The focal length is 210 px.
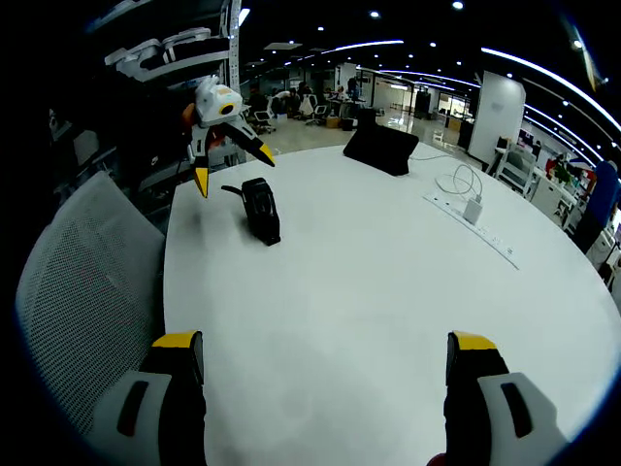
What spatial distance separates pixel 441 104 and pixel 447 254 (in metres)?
6.858

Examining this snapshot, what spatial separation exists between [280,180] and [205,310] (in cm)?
37.8

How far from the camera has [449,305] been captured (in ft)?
0.775

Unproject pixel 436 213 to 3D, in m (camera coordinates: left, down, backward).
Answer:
(-0.268, -0.058, -0.412)

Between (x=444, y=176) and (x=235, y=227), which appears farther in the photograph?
(x=444, y=176)

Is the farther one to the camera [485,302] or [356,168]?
[356,168]

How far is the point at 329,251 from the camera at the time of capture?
12.51 inches

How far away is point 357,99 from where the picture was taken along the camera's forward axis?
438.5 centimetres

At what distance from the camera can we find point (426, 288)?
0.855 feet

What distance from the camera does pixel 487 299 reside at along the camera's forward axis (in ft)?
0.769

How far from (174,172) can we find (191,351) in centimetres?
110.8

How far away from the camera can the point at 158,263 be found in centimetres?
29.7

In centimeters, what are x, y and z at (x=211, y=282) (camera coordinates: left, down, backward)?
(15.5, 6.3, -26.6)

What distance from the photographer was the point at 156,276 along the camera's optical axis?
0.907 ft

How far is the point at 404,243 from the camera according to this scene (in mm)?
334

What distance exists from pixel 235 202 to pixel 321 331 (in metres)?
0.341

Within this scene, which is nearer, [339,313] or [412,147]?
[339,313]

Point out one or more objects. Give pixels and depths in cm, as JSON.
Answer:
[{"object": "tape measure", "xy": [260, 208], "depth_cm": 30.1}]
